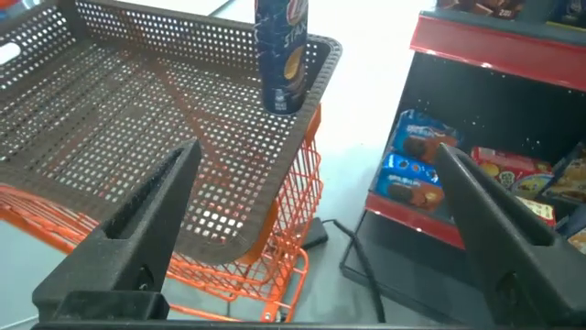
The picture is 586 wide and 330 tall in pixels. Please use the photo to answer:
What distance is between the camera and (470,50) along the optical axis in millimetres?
369

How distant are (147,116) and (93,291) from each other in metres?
0.440

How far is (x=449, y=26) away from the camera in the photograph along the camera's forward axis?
0.370 metres

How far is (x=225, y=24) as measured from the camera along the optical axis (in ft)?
1.521

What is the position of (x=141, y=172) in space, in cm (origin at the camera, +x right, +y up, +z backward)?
(-20.0, -0.3, -39.0)

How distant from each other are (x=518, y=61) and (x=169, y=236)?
424 mm

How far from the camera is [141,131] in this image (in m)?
0.435

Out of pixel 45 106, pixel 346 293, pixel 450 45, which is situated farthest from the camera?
pixel 346 293

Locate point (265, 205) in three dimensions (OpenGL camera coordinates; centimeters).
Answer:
(-2.9, -3.3, -28.6)

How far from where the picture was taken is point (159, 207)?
0.306 feet

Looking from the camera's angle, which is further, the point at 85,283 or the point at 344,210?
the point at 344,210

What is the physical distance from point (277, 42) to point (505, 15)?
270 millimetres

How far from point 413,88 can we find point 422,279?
0.574 meters

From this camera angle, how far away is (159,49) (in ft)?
1.731

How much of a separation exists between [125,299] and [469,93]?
30.71 inches

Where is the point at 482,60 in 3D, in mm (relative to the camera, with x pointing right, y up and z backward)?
(229, 134, -368)

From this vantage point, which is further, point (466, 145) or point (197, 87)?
point (466, 145)

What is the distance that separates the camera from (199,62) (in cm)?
51.6

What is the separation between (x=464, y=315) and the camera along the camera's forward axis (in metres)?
0.870

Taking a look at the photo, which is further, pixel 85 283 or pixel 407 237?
pixel 407 237

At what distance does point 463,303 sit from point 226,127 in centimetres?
86.9

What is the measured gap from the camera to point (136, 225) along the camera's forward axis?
87 mm

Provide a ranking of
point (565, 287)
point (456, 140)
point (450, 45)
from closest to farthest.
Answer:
point (565, 287)
point (450, 45)
point (456, 140)
